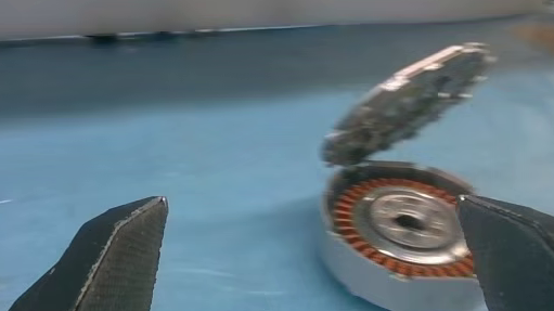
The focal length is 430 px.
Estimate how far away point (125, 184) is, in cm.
28.4
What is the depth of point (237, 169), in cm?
30.5
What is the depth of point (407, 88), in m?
0.20
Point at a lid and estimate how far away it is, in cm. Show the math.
Location: (412, 99)
Opposite edges: (323, 159), (486, 48)
Apparent size = √((486 - 323)² + (159 - 48)²) = 197 px
Real size ≈ 9.4 cm
Distance from the camera = focal length · real size / apparent size = 430 · 9.4 / 197 = 20.5 cm
